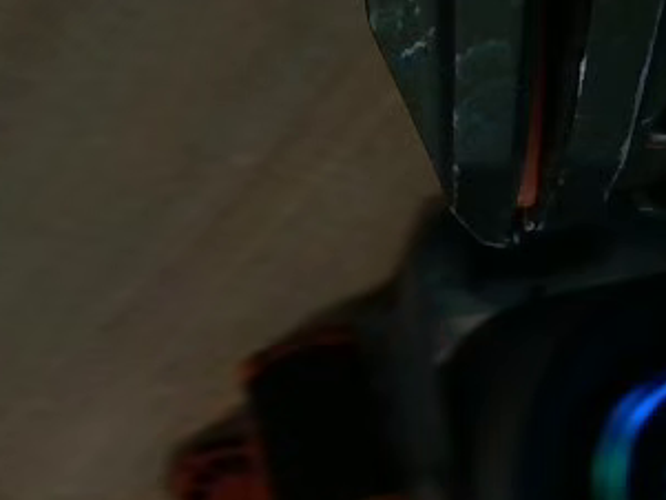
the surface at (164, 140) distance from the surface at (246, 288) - 10.1 cm
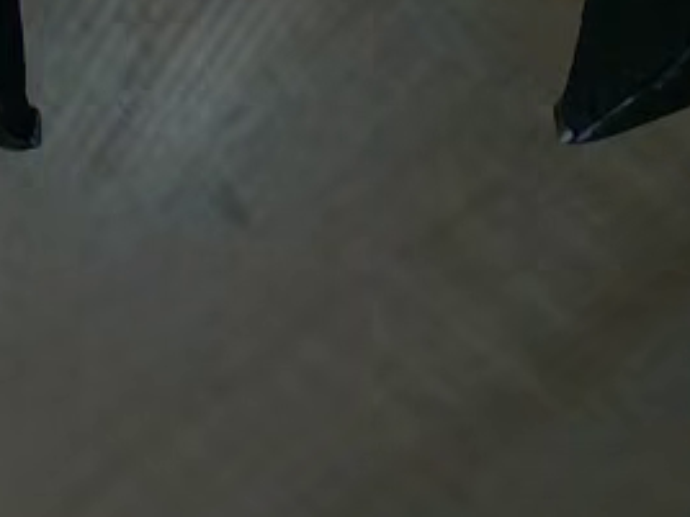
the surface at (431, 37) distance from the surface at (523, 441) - 9.7 cm
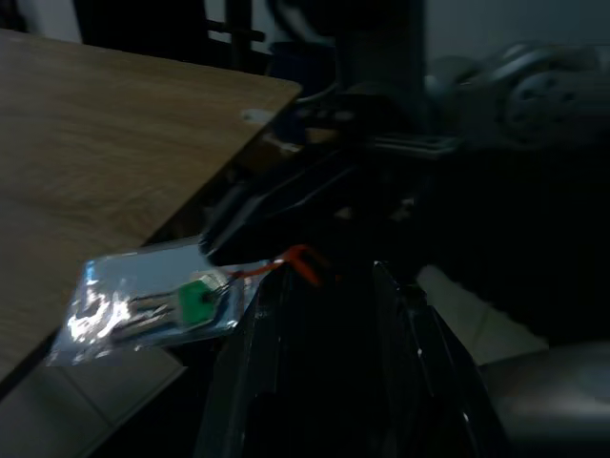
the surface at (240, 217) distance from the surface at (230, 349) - 6.8 cm
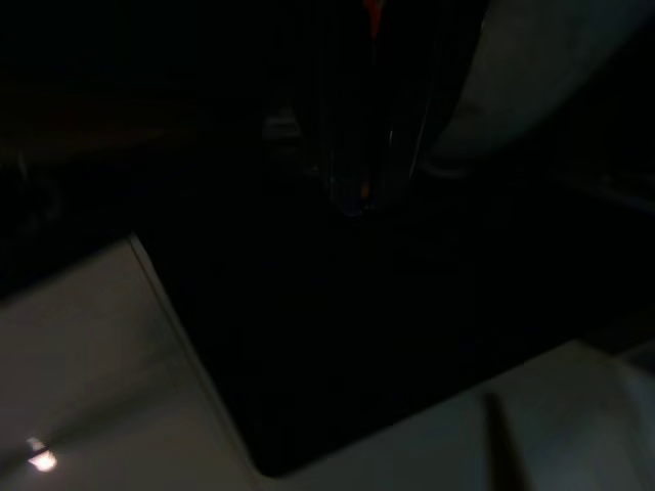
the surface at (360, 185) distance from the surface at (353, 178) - 0.3 cm
